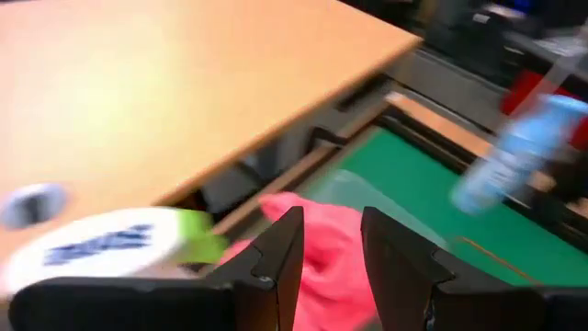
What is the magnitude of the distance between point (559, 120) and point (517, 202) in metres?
0.226

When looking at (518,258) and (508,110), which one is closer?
(518,258)

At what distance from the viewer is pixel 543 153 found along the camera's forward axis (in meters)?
0.422

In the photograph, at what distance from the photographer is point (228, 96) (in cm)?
62.3

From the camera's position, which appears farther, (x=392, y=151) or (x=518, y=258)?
(x=392, y=151)

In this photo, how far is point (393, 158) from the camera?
61.2 cm

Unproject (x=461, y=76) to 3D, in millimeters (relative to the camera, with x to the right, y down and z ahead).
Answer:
(1605, -893, 2871)

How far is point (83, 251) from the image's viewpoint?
14.1cm

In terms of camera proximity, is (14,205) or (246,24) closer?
(14,205)

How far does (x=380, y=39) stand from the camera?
0.964m

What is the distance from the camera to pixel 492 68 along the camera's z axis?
278.3 cm

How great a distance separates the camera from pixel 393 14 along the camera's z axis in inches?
70.15

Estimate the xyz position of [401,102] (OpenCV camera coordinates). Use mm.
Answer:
(269, -169, 758)

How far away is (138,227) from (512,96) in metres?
3.112

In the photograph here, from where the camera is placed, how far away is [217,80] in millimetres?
654

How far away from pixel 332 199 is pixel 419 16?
1959 mm

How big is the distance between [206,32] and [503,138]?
731 millimetres
